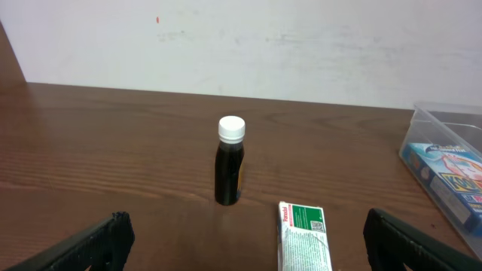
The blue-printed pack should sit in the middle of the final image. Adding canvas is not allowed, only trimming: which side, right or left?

left

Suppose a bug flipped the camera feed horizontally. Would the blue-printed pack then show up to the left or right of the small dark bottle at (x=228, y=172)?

left

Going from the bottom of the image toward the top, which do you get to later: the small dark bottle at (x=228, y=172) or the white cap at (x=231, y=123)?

the white cap

